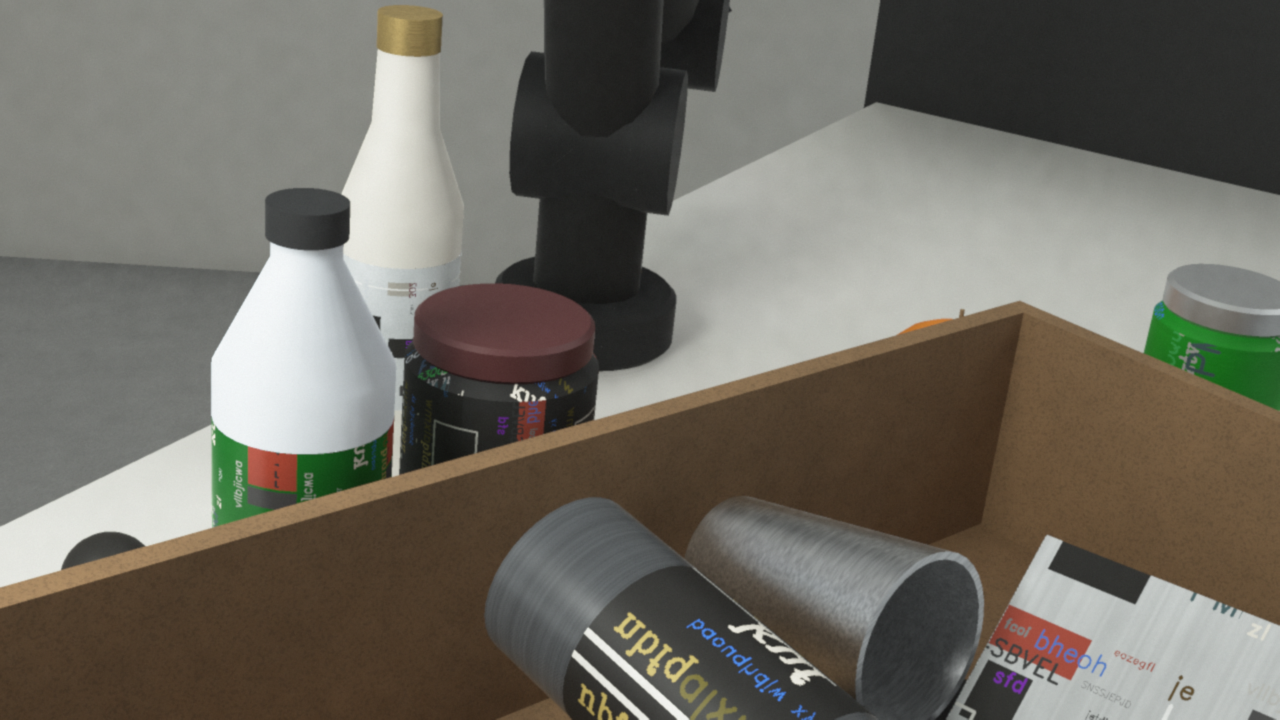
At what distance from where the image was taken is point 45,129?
303.4cm

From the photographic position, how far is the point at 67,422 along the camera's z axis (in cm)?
255.5

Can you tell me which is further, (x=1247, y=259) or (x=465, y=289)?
(x=1247, y=259)

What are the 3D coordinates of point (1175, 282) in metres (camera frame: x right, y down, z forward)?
(0.262, -0.038, 0.839)

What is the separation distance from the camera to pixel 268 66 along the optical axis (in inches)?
118.82

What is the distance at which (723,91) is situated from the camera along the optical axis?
309.9 centimetres

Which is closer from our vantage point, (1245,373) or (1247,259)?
(1245,373)

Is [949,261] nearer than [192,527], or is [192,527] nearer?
[192,527]

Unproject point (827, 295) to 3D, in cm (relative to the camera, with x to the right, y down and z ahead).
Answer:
(12.7, -4.4, 116.1)

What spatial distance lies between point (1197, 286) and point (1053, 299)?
0.361 meters

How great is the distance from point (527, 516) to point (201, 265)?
2.632 m

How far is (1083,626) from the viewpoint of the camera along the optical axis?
0.622 meters

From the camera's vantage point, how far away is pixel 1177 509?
2.572 feet

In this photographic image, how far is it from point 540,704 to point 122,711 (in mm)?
189

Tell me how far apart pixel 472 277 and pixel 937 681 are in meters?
2.618

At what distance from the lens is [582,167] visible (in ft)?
3.183

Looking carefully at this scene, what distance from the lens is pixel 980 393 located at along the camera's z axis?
829 millimetres

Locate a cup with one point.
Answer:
[844, 597]
